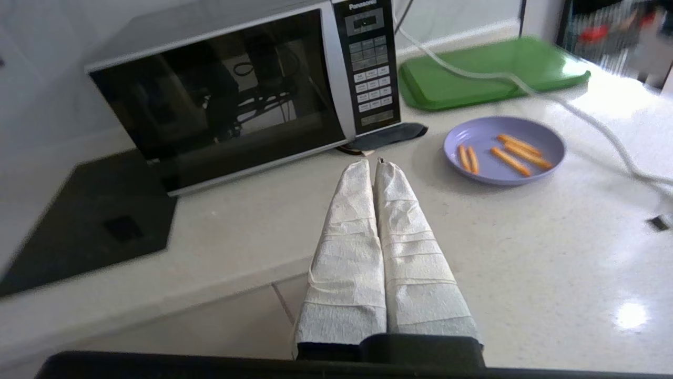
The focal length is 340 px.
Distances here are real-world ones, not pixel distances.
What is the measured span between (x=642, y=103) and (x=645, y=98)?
2.3 centimetres

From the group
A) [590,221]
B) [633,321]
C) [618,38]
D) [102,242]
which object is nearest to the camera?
[633,321]

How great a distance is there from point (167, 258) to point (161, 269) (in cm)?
2.4

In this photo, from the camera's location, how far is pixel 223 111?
585mm

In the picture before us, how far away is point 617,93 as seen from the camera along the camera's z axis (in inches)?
26.70

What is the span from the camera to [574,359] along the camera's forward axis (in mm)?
346

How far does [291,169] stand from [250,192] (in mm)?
94

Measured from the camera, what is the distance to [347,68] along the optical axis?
593mm

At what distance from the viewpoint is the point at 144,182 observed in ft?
2.506

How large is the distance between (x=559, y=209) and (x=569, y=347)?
21.3 cm

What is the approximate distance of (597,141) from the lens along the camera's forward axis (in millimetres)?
589

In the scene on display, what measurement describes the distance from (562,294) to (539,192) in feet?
0.595

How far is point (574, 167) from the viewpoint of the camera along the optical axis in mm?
554

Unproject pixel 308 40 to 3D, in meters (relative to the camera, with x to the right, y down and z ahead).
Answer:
(-0.049, -0.243, 0.548)

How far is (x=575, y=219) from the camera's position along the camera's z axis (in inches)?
18.79

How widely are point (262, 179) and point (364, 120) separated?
0.234 m

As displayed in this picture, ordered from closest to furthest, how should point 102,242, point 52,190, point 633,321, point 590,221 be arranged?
point 633,321 < point 590,221 < point 102,242 < point 52,190

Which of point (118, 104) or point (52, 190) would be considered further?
point (52, 190)

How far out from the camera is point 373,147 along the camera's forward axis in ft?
2.243

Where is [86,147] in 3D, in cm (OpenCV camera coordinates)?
(-67.5, -11.6, 90.0)

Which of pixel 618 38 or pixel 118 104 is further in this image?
pixel 618 38

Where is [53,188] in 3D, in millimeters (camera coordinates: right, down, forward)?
(-721, -6, 850)
